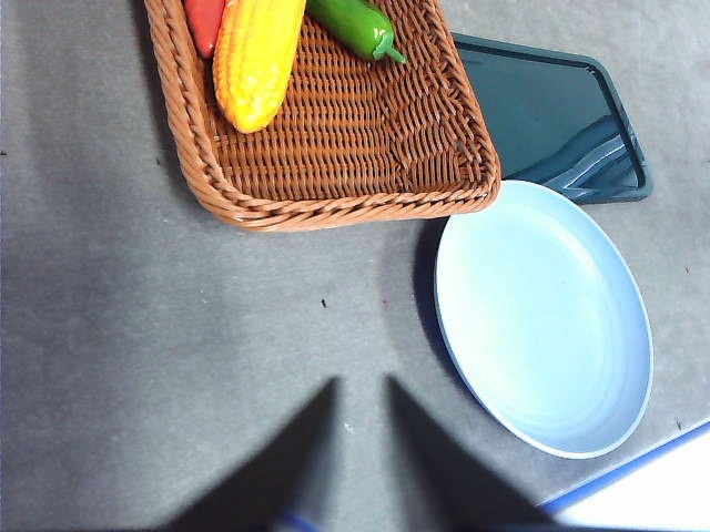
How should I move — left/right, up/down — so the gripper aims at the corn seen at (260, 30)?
That's 5.9 centimeters left and 9.6 centimeters up.
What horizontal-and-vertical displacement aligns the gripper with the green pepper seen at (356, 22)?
The move is 0.6 centimeters left and 10.6 centimeters up.
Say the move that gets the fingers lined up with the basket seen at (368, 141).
Jog 0.3 centimeters right and 2.9 centimeters up.
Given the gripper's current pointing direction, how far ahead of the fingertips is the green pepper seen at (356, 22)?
About 27.8 centimeters.
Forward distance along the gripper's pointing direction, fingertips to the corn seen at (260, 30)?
It's 20.8 centimeters.
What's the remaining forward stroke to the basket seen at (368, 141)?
About 26.3 centimeters, forward only.
